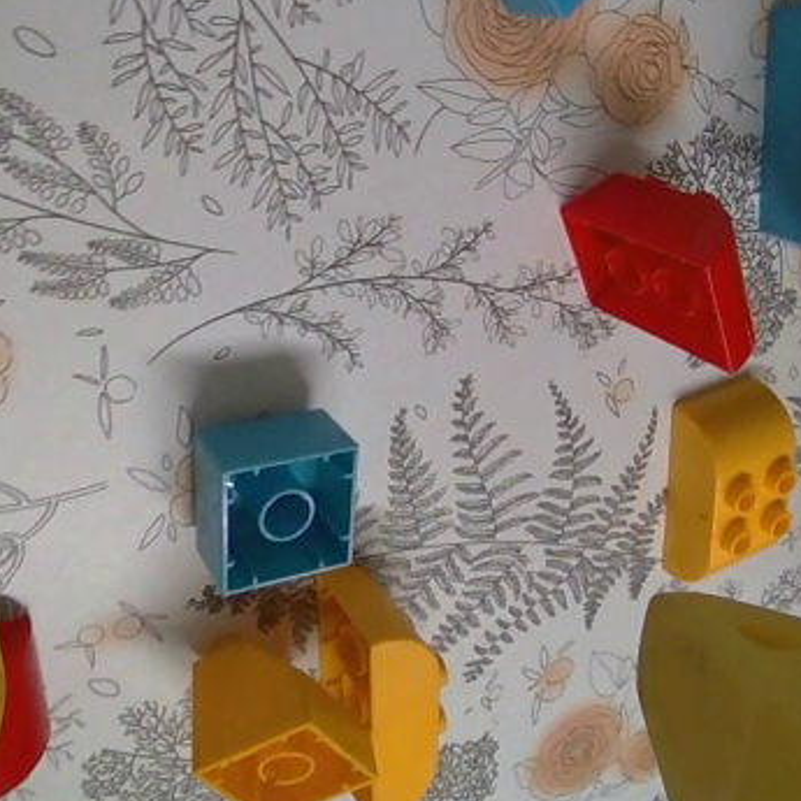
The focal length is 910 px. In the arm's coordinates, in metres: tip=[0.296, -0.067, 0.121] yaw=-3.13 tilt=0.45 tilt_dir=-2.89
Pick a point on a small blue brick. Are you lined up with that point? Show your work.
Small blue brick: pixel (277, 479)
Spot straight below the gripper: (90, 316)
Error right in the image ≈ 0.034 m
Error up in the image ≈ -0.038 m
Image right, in the arm's axes = (cos(yaw), sin(yaw)) = (cos(-3.13), sin(-3.13)) = (-1.000, -0.012)
Image up, in the arm's axes = (-sin(yaw), cos(yaw)) = (0.012, -1.000)
Move = error right × image right + error up × image up = 0.034 × (-1.000, -0.012) + (-0.038) × (0.012, -1.000) = (-0.034, 0.038) m
New position = tip + move = (0.296, -0.067) + (-0.034, 0.038) = (0.262, -0.029) m
Length of the move = √((-0.034)² + 0.038²) = 0.051 m
Lined up (within 0.02 m)? 0.051 ≥ 0.02, so no
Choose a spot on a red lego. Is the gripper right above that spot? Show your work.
Red lego: pixel (653, 242)
Spot straight below the gripper: (90, 316)
Error right in the image ≈ 0.119 m
Error up in the image ≈ 0.009 m
Image right, in the arm's axes = (cos(yaw), sin(yaw)) = (cos(-3.13), sin(-3.13)) = (-1.000, -0.012)
Image up, in the arm's axes = (-sin(yaw), cos(yaw)) = (0.012, -1.000)
Move = error right × image right + error up × image up = 0.119 × (-1.000, -0.012) + 0.009 × (0.012, -1.000) = (-0.119, -0.010) m
New position = tip + move = (0.296, -0.067) + (-0.119, -0.010) = (0.177, -0.077) m
Length of the move = √((-0.119)² + (-0.010)²) = 0.119 m
Lined up (within 0.02 m)? 0.119 ≥ 0.02, so no
